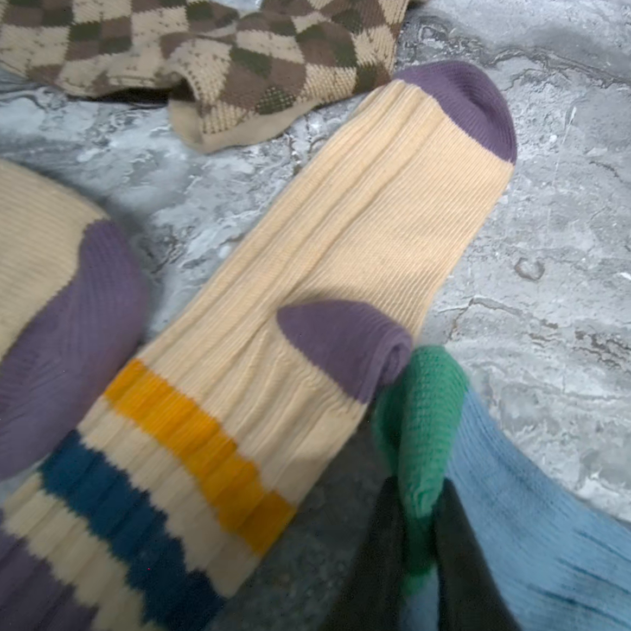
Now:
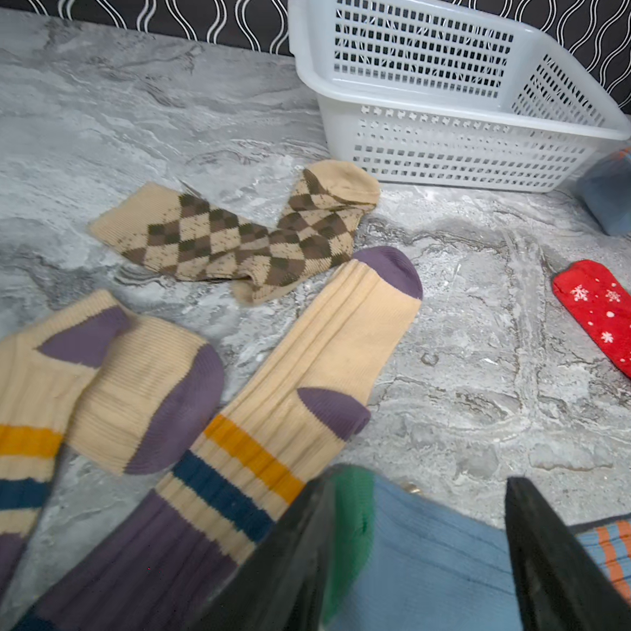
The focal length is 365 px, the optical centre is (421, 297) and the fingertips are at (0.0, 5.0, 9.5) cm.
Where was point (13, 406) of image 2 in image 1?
out of view
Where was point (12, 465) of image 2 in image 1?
out of view
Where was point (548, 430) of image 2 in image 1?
out of view
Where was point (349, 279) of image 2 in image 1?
[387, 115]
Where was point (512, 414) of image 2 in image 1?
out of view
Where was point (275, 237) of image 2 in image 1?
[250, 22]
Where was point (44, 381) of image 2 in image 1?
out of view
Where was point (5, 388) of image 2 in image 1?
out of view
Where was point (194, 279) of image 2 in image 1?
[93, 93]
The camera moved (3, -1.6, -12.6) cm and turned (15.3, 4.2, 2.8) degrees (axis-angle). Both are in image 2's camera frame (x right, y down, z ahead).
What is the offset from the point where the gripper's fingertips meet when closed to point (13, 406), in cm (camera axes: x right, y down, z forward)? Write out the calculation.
Match in image 1: out of view, so can't triangulate
Depth ≈ 19.4 cm
Right of the camera ≈ -21.8 cm
Down from the camera ≈ 5.5 cm
From the fingertips = (right, down, depth) − fingertips = (-21.8, 5.5, 19.4) − (0.0, 5.0, 9.5) = (-21.8, 0.5, 9.9) cm
Is that point where the fingertips would close? no
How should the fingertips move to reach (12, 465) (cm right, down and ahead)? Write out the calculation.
Match in image 1: out of view, so can't triangulate
Depth ≈ 18.1 cm
Right of the camera ≈ -20.4 cm
Down from the camera ≈ 7.9 cm
From the fingertips = (right, down, depth) − fingertips = (-20.4, 7.9, 18.1) − (0.0, 5.0, 9.5) = (-20.4, 2.9, 8.6) cm
Is that point where the fingertips would close? no
